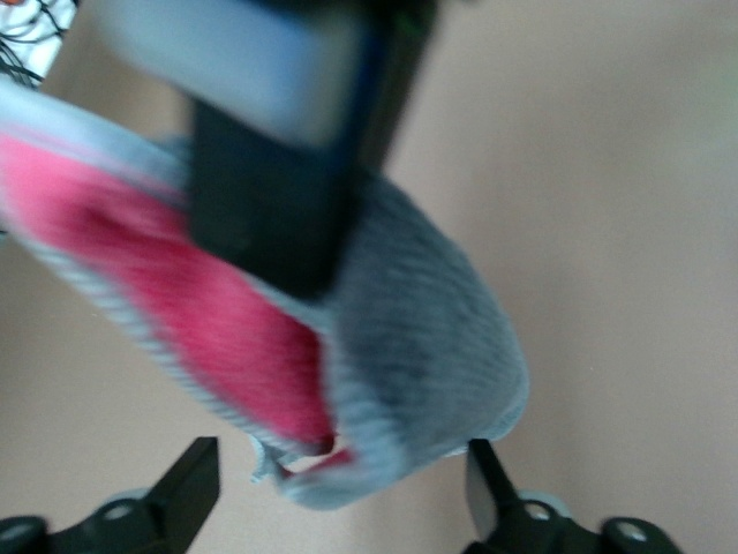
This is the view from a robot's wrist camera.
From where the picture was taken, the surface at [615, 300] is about 17.6 inches away.
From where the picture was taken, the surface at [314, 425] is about 5.5 inches away.
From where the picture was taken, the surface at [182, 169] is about 3.8 inches away.
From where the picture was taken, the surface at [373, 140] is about 3.7 inches away.
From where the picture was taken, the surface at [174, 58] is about 3.1 inches away.
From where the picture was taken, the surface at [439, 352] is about 4.9 inches away.
